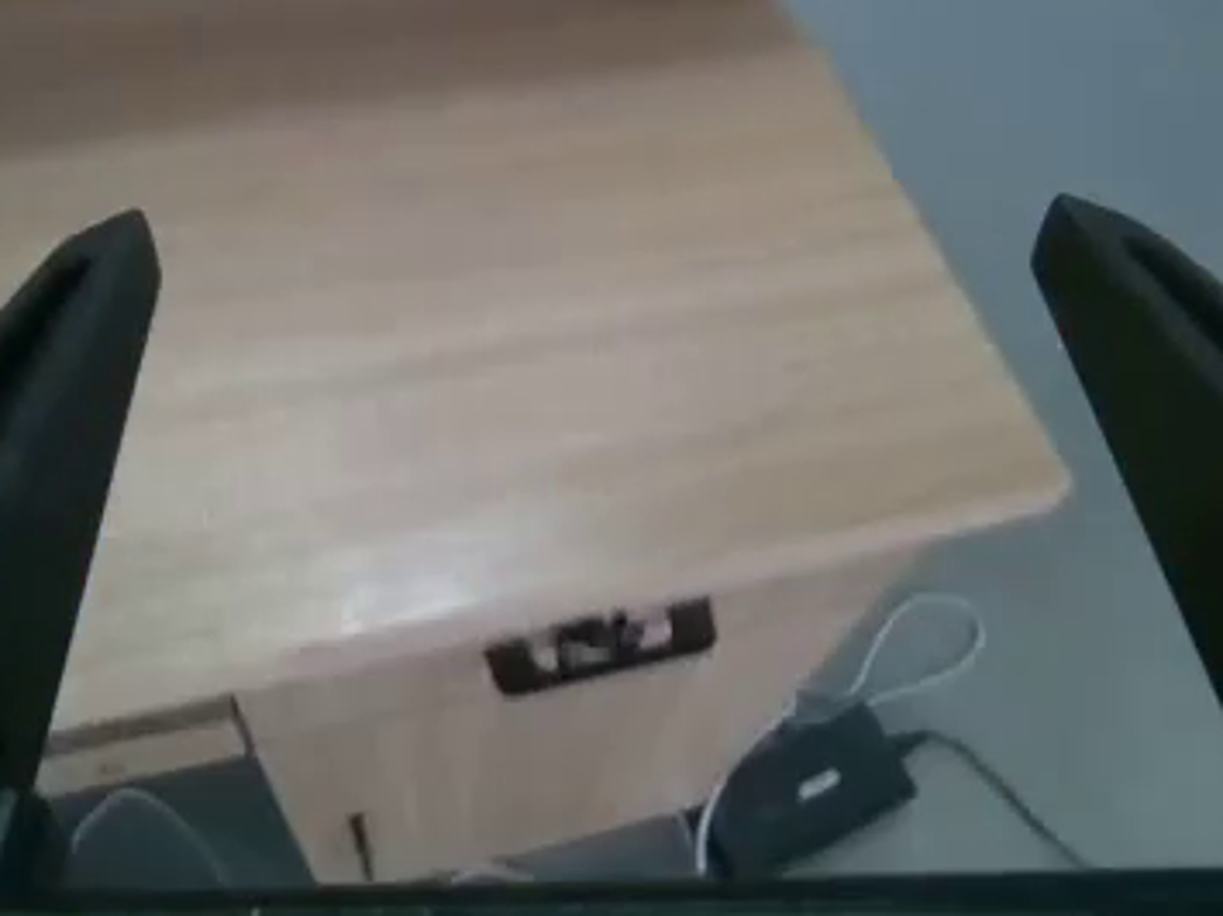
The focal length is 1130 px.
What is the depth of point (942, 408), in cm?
49.9
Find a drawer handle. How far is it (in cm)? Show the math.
Position in the image: (625, 642)
Opposite edges: (489, 672), (710, 619)
Size in pixels = √((710 - 489)² + (672 - 619)²) = 227 px
True size ≈ 10.7 cm
Depth = focal length · true size / size in pixels = 1130 · 10.7 / 227 = 53.3 cm
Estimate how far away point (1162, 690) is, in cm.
126.1
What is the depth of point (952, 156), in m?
1.84
